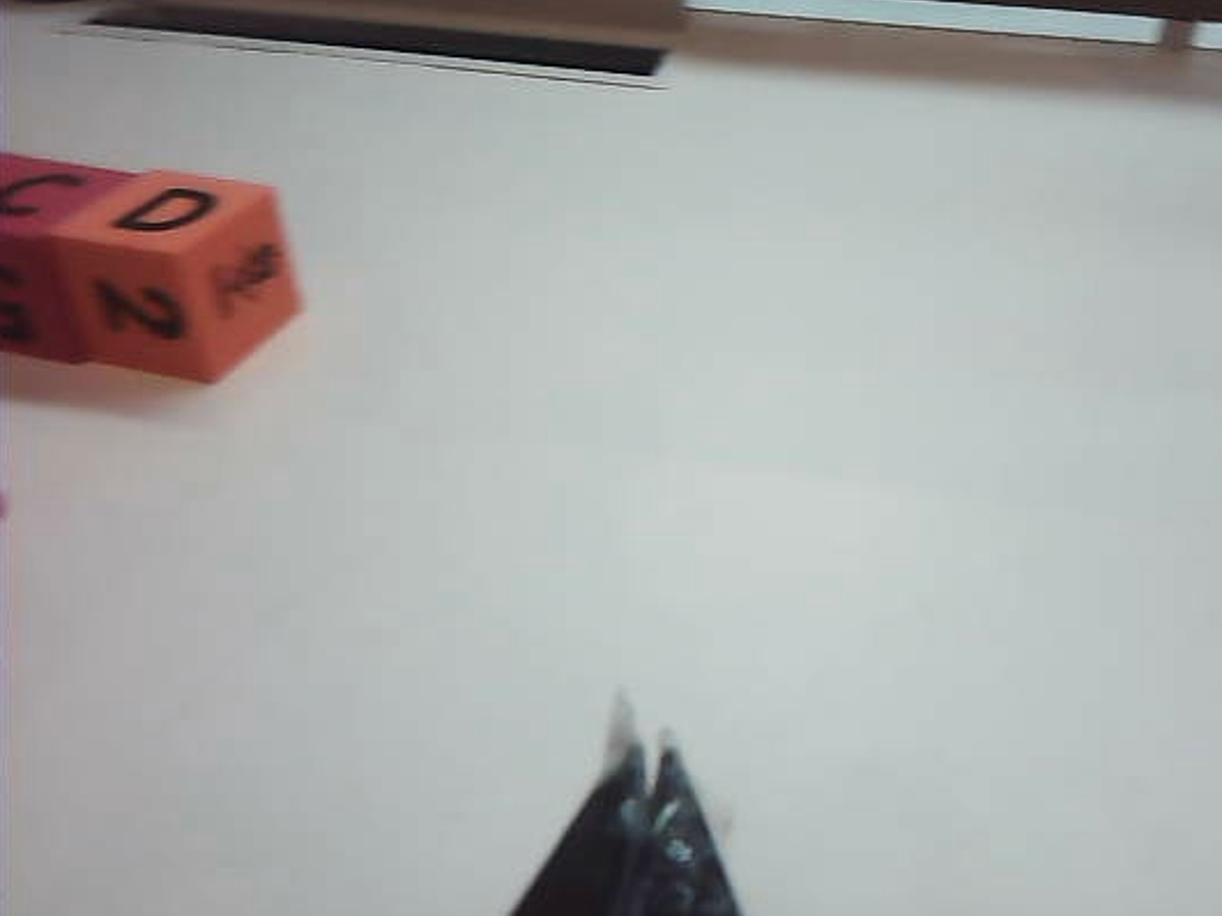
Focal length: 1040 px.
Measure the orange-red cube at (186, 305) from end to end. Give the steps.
True size: about 8.0 cm
Opposite edges: (151, 171), (207, 380)
Size in the image = sqrt((207 - 151)^2 + (380 - 171)^2) = 216 px
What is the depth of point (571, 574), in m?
0.29
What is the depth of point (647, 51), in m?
0.66
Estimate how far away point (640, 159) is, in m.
0.52
